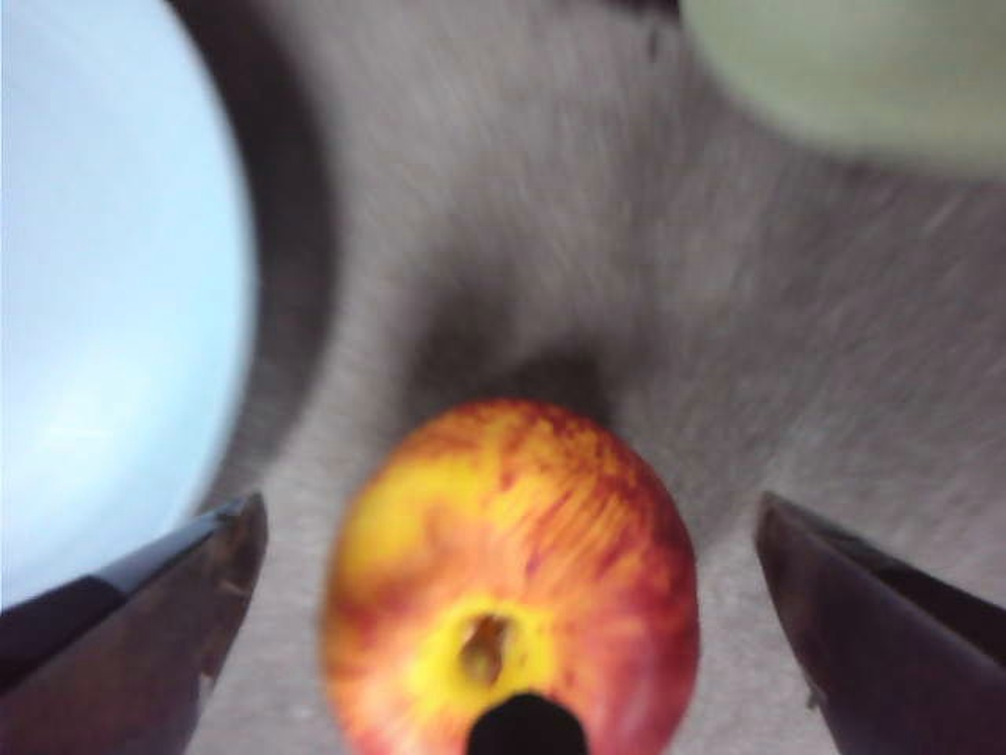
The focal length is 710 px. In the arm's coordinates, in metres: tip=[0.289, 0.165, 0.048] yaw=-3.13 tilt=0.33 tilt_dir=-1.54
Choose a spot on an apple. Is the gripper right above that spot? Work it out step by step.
Apple: at (511, 574)
Going straight down, the gripper lands at: (514, 512)
Gap right in the picture ≈ -0.001 m
Gap up in the picture ≈ -0.003 m
Picture right, in the arm's axes = (cos(yaw), sin(yaw)) = (cos(-3.13), sin(-3.13)) = (-1.000, -0.012)
Picture up, in the arm's axes = (-sin(yaw), cos(yaw)) = (0.012, -1.000)
Move = gap right * picture right + gap up * picture up = -0.001 * (-1.000, -0.012) + (-0.003) * (0.012, -1.000) = (0.001, 0.003) m
Goal = tip + move = (0.289, 0.165) + (0.001, 0.003) = (0.290, 0.168) m
Distance to move = sqrt(0.001^2 + 0.003^2) = 0.003 m
Lined up (within 0.02 m)? 0.003 < 0.02, so yes
